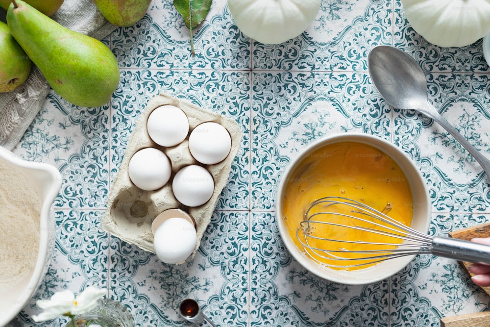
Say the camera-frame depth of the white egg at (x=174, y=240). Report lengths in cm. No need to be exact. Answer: 66
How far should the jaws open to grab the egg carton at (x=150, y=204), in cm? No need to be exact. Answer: 11
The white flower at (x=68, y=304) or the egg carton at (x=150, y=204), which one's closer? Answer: white flower
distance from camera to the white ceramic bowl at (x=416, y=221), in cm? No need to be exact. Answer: 70
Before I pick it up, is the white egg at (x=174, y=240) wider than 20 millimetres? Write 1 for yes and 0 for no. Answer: 1
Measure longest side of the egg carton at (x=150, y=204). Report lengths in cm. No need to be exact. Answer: 16
